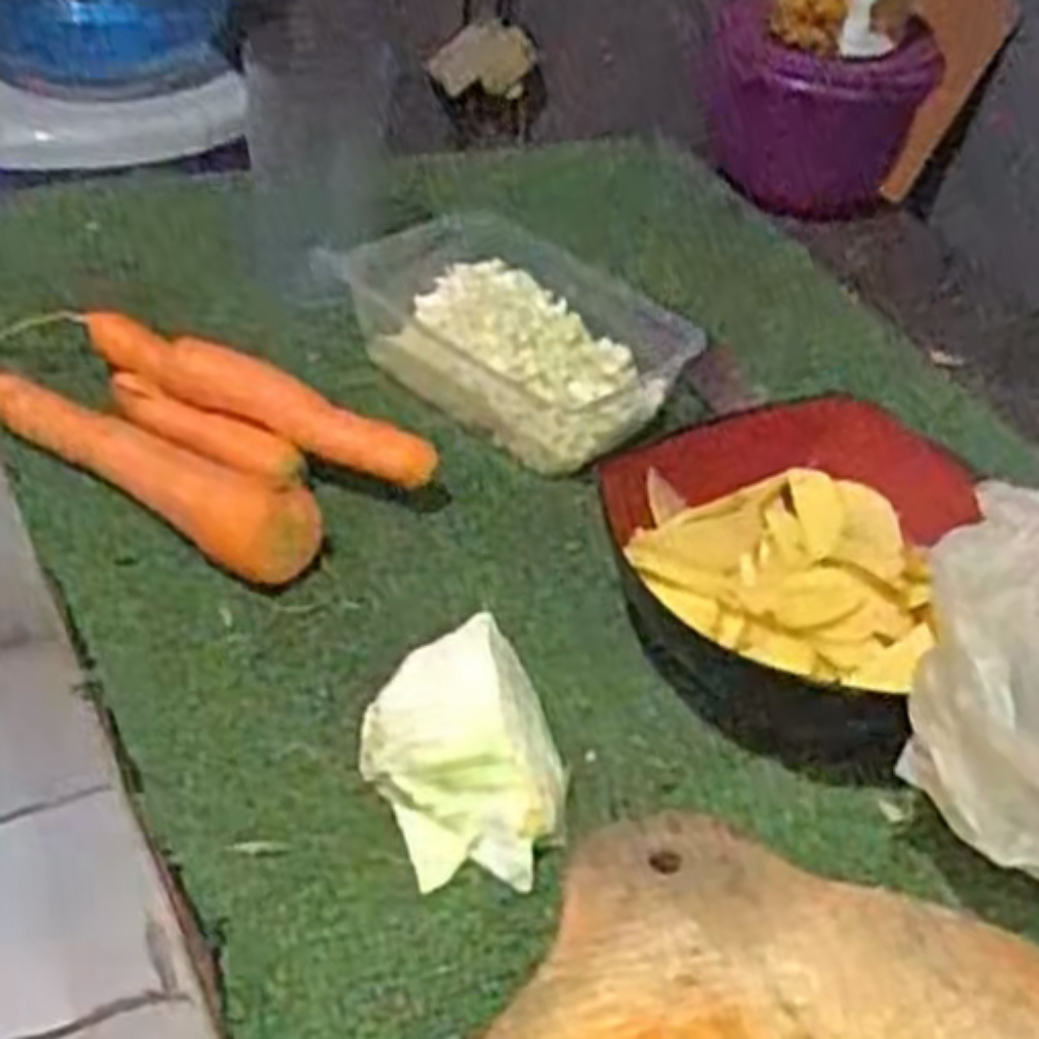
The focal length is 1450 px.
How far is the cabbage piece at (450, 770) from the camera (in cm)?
51.0
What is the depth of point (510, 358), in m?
0.730
